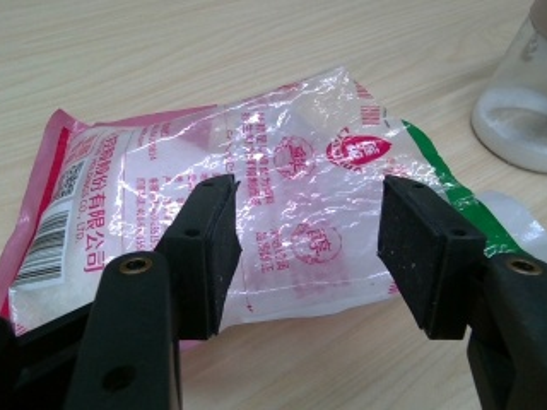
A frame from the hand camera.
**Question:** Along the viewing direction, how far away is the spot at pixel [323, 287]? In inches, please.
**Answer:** 5.1 inches.

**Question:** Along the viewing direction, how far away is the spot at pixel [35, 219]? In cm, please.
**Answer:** Around 17.4 centimeters.

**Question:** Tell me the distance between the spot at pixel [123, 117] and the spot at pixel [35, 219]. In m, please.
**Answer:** I'd say 0.100 meters.

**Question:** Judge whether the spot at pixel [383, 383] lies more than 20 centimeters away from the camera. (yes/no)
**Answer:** no

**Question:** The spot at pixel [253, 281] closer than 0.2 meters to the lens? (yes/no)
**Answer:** yes

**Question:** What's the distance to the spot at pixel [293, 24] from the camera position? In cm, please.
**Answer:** Depth: 33.3 centimeters.

